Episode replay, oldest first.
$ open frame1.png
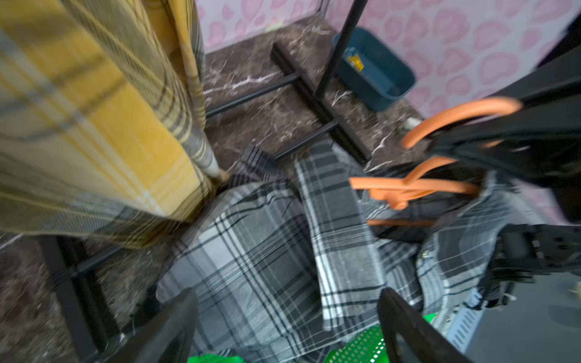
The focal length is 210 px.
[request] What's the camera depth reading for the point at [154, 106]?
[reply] ~11.5 cm
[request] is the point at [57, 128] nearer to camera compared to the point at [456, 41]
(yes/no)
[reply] Yes
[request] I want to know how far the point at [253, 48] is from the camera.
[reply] ~58.7 cm
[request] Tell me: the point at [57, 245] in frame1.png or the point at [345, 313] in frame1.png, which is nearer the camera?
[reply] The point at [345, 313] in frame1.png
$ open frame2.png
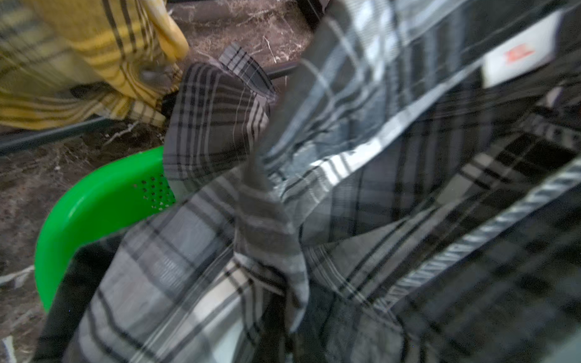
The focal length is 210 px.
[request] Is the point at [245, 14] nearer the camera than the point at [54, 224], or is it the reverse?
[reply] The point at [54, 224]
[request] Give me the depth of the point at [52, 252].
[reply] ~14.1 cm
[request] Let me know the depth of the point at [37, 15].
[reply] ~8.3 cm
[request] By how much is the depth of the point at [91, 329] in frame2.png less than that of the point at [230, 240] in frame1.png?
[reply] 7.9 cm
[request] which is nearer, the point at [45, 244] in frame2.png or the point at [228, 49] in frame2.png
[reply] The point at [45, 244] in frame2.png
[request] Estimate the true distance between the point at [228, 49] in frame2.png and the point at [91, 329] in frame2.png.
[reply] ~29.6 cm
